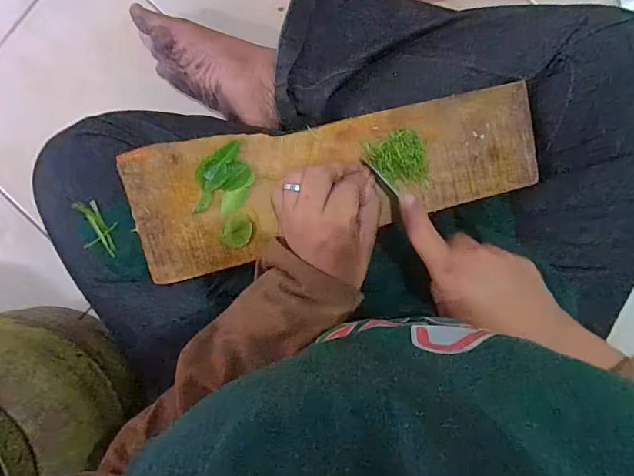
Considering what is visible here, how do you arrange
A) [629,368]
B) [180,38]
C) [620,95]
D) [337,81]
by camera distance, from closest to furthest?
[629,368] → [620,95] → [337,81] → [180,38]

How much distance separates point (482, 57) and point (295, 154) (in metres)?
0.186

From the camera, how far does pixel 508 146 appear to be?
0.351 m

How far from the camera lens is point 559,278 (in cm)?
34.7

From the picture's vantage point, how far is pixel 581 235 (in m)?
0.345

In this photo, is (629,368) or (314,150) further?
(314,150)

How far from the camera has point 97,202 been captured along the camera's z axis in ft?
1.211

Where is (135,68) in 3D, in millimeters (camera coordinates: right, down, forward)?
(-218, -203, 516)

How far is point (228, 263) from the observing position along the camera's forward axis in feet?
1.187

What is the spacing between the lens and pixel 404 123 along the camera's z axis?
351mm

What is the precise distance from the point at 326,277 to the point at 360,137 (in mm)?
121

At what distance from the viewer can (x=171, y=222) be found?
1.180ft

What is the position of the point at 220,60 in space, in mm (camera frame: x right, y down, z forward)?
(-102, -187, 454)

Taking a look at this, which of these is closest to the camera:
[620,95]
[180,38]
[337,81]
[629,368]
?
[629,368]

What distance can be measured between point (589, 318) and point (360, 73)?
290 millimetres

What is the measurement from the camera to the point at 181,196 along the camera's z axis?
1.164 feet

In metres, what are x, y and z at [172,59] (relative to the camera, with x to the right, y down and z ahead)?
(-0.160, -0.197, 0.476)

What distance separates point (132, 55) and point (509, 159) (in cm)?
43.8

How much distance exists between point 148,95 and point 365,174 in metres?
0.332

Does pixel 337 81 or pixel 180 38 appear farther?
pixel 180 38

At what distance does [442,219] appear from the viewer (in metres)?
0.381

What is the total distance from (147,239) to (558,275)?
1.113 ft

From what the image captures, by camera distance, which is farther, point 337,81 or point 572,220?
point 337,81
